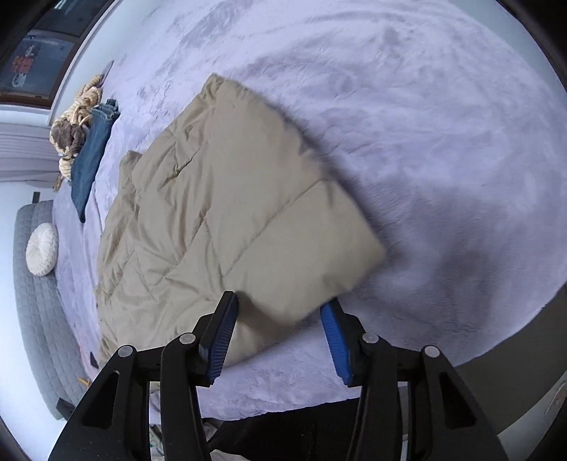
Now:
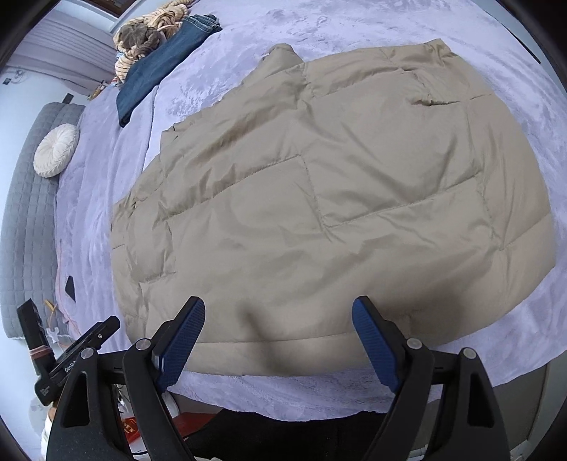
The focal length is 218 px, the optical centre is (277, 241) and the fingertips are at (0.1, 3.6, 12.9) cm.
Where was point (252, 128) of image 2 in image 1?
[121, 234]
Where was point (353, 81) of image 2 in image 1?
[153, 175]
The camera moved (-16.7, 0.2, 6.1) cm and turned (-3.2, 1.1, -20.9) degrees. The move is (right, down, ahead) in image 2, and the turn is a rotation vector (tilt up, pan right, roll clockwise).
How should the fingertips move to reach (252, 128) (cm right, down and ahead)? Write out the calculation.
Same point in image 1: (121, 234)
Lens distortion: too large to triangulate
Estimated depth ≈ 16.2 cm
Right of the camera ≈ -2.0 cm
Down from the camera ≈ -9.3 cm
From the fingertips = (right, down, depth) − fingertips = (-2.0, -9.3, 16.2) − (0.1, 3.6, 12.9) = (-2.1, -12.9, 3.3) cm
Between the fingers? no
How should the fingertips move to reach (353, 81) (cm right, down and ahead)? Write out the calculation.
Same point in image 1: (153, 175)
Lens distortion: too large to triangulate
Estimated depth ≈ 13.3 cm
Right of the camera ≈ 6.1 cm
Down from the camera ≈ -13.0 cm
From the fingertips = (right, down, depth) − fingertips = (6.1, -13.0, 13.3) − (0.1, 3.6, 12.9) = (6.0, -16.6, 0.4) cm
Between the fingers? no
